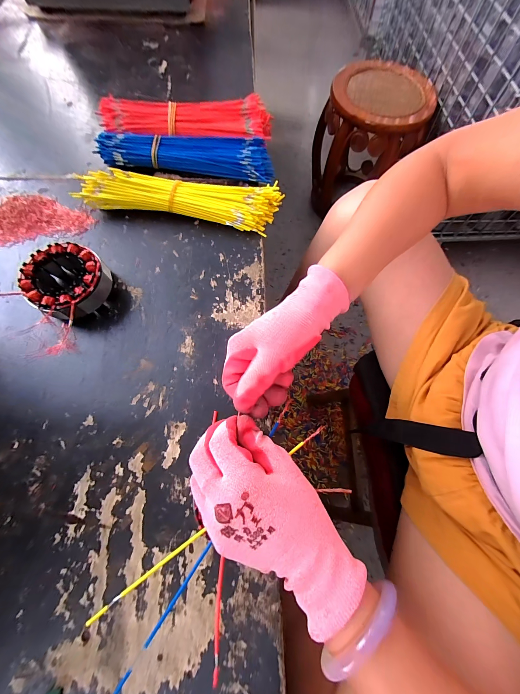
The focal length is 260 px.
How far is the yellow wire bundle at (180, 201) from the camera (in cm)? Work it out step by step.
Edge pixels: (72, 193), (276, 212)
Real span ≈ 28.6 cm
Apparent span = sqrt((276 - 72)^2 + (212 - 193)^2) = 205 px
Distance = focal length * real span / apparent span = 260 * 28.6 / 205 = 36.3 cm
